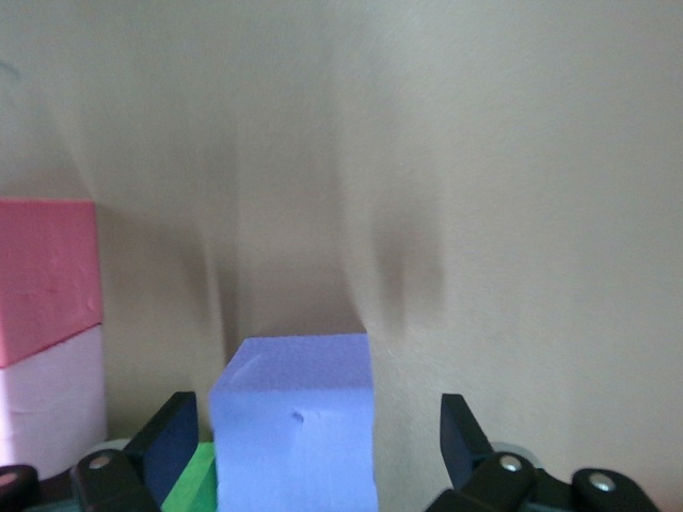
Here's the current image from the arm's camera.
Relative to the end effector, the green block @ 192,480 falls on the left.
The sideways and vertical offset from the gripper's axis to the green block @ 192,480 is 0.057 m left and 0.036 m down.
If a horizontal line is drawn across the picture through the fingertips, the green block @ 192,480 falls below it.
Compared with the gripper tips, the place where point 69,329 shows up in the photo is higher.
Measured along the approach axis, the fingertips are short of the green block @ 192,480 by 0.014 m.
